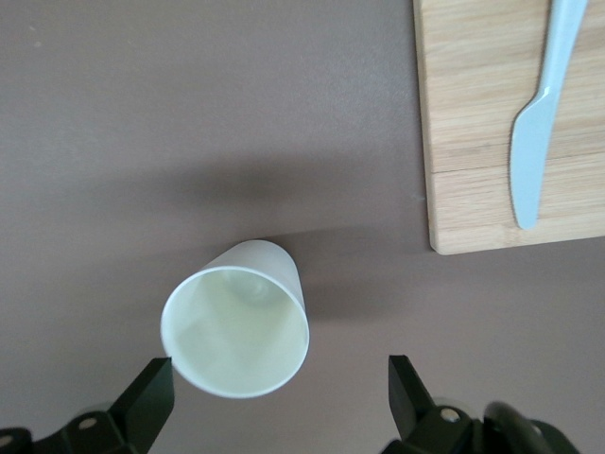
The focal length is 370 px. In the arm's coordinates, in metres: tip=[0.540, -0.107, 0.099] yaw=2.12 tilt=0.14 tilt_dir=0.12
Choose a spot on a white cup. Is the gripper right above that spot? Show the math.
White cup: pixel (233, 330)
Where the gripper would land: (295, 279)
Gap right in the picture ~ -0.037 m
Gap up in the picture ~ -0.020 m
Picture right, in the arm's axes = (cos(yaw), sin(yaw)) = (cos(2.12), sin(2.12)) = (-0.522, 0.853)
Picture up, in the arm's axes = (-sin(yaw), cos(yaw)) = (-0.853, -0.522)
Move = gap right * picture right + gap up * picture up = -0.037 * (-0.522, 0.853) + (-0.020) * (-0.853, -0.522) = (0.036, -0.021) m
Goal = tip + move = (0.540, -0.107) + (0.036, -0.021) = (0.576, -0.128) m
Distance to move = sqrt(0.036**2 + (-0.021)**2) = 0.042 m
Lined up (within 0.02 m)? 0.042 >= 0.02, so no
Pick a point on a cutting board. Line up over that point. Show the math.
Cutting board: pixel (479, 46)
Where the gripper would land: (295, 279)
Gap right in the picture ~ 0.110 m
Gap up in the picture ~ 0.149 m
Picture right, in the arm's axes = (cos(yaw), sin(yaw)) = (cos(2.12), sin(2.12)) = (-0.522, 0.853)
Picture up, in the arm's axes = (-sin(yaw), cos(yaw)) = (-0.853, -0.522)
Move = gap right * picture right + gap up * picture up = 0.110 * (-0.522, 0.853) + 0.149 * (-0.853, -0.522) = (-0.185, 0.016) m
Goal = tip + move = (0.540, -0.107) + (-0.185, 0.016) = (0.355, -0.091) m
Distance to move = sqrt((-0.185)**2 + 0.016**2) = 0.186 m
Lined up to begin with (within 0.02 m)? 0.186 >= 0.02, so no
